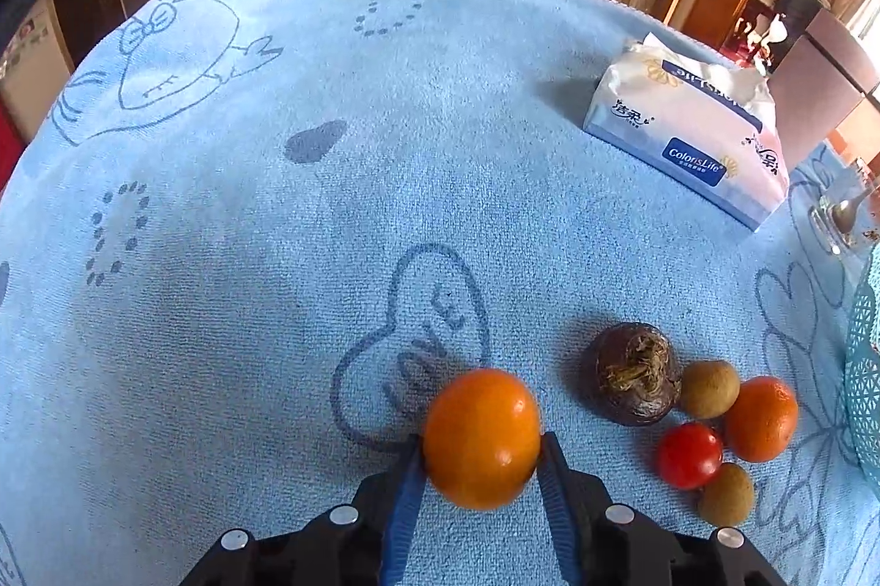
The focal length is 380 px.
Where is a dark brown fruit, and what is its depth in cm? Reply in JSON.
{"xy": [632, 373], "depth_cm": 12.2}
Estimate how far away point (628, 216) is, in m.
0.168
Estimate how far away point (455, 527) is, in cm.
11.8
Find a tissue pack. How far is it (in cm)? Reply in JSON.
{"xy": [687, 134], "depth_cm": 15.4}
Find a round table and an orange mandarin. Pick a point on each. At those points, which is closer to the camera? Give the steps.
Round table: pixel (241, 220), depth ~ 13.9 cm
Orange mandarin: pixel (482, 438), depth ~ 10.3 cm
Comparison: 10.3 < 13.9
Closer to the camera: orange mandarin
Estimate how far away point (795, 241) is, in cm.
19.1
